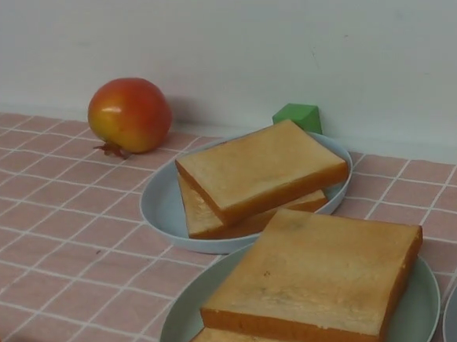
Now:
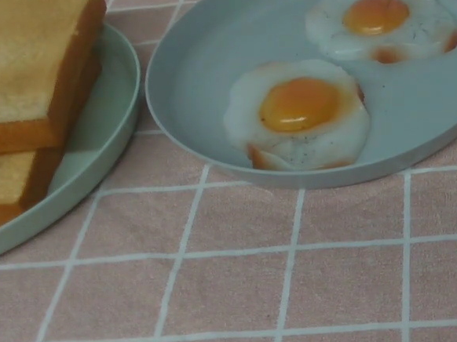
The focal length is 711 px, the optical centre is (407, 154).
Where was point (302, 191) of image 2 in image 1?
out of view
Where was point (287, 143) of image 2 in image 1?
out of view
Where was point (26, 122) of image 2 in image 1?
[363, 335]
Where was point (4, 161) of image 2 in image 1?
out of view
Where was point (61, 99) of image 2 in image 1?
[386, 319]
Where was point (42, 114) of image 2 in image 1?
[375, 332]
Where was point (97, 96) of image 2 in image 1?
[401, 313]
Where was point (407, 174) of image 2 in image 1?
out of view
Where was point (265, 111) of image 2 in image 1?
out of view
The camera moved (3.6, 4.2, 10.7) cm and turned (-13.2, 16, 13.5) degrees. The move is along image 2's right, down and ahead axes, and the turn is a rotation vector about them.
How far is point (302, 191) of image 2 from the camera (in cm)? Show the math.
Same point in image 1: out of view, so can't triangulate
Depth ≈ 31.9 cm
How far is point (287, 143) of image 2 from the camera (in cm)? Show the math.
Same point in image 1: out of view, so can't triangulate
Depth ≈ 33.0 cm
